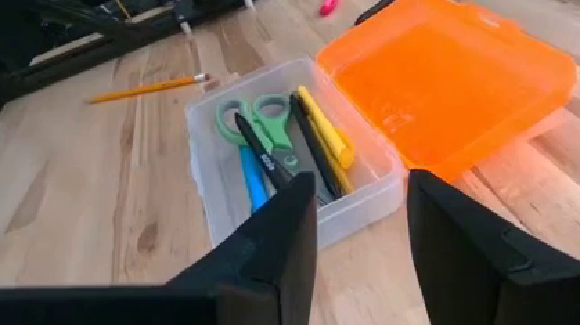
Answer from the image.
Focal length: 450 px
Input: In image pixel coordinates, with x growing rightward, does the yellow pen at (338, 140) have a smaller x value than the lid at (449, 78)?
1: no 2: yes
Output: 2: yes
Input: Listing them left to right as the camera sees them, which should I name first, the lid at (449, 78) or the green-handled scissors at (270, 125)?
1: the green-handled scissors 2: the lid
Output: 1: the green-handled scissors
